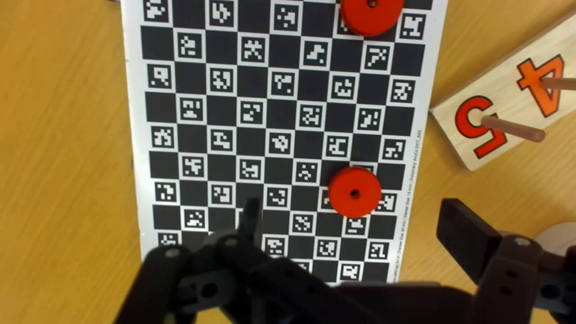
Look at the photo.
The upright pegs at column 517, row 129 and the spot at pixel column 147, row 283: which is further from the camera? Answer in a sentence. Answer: Between the upright pegs at column 517, row 129 and the spot at pixel column 147, row 283, the greater distance from the camera belongs to the upright pegs at column 517, row 129.
